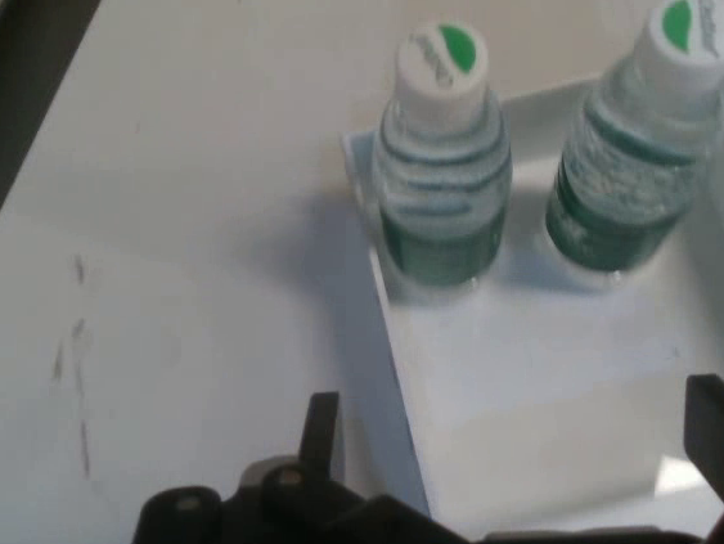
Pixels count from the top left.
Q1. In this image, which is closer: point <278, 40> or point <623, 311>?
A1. point <623, 311>

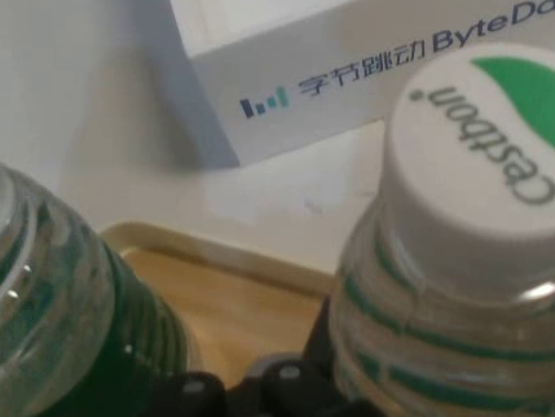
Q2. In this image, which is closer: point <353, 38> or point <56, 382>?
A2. point <56, 382>

